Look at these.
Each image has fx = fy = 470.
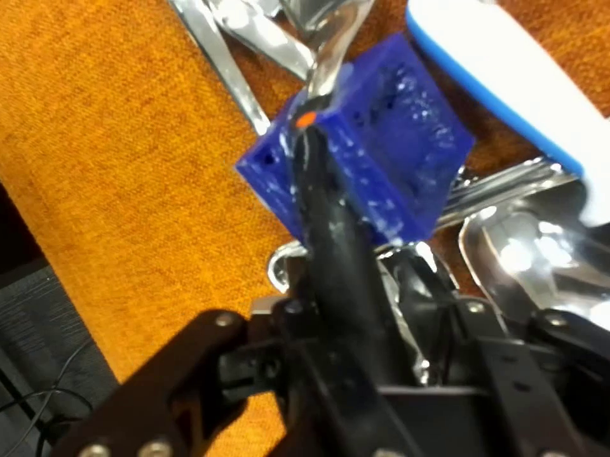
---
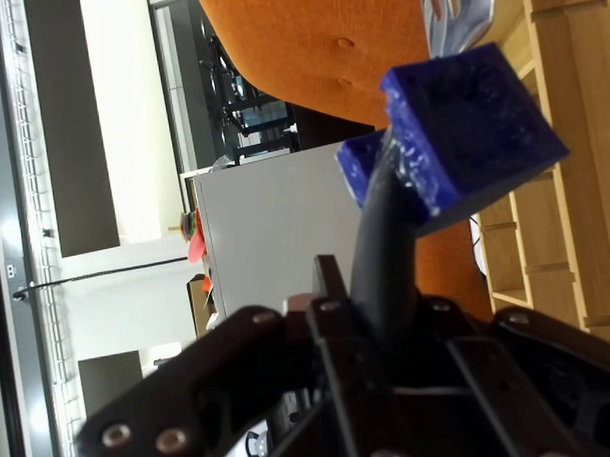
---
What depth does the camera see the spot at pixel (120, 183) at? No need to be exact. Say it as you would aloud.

One hundred twenty-seven inches

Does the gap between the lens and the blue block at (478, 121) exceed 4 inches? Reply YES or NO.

YES

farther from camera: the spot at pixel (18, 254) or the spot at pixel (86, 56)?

The spot at pixel (86, 56)

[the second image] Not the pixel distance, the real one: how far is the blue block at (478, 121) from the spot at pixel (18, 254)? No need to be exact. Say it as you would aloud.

One hundred two inches

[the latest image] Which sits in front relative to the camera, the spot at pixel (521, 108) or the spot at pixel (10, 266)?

The spot at pixel (521, 108)

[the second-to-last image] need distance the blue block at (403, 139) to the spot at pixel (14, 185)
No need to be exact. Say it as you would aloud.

Eight inches

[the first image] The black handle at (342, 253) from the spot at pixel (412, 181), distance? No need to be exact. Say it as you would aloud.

One inch

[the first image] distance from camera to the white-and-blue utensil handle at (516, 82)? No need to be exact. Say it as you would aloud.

Five inches

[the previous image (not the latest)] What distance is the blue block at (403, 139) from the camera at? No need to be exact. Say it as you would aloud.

Five inches

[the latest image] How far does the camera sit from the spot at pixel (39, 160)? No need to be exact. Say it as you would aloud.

Ninety-six inches

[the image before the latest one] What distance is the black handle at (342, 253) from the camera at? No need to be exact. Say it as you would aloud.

Five inches

